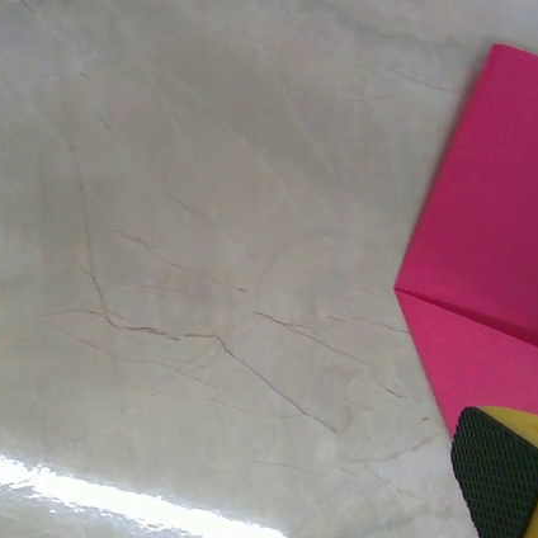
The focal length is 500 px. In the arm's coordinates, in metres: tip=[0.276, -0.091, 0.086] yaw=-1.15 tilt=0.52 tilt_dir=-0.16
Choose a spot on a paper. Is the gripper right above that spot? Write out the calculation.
Paper: at (506, 287)
Going straight down, the gripper lands at: (142, 351)
Gap right in the image ≈ 0.144 m
Gap up in the image ≈ 0.015 m
Image right, in the arm's axes = (cos(yaw), sin(yaw)) = (cos(-1.15), sin(-1.15)) = (0.408, -0.913)
Image up, in the arm's axes = (-sin(yaw), cos(yaw)) = (0.913, 0.408)
Move = gap right * image right + gap up * image up = 0.144 * (0.408, -0.913) + 0.015 * (0.913, 0.408) = (0.072, -0.125) m
New position = tip + move = (0.276, -0.091) + (0.072, -0.125) = (0.348, -0.216) m
Distance to move = sqrt(0.072^2 + (-0.125)^2) = 0.144 m
Lined up (within 0.02 m)? 0.144 >= 0.02, so no
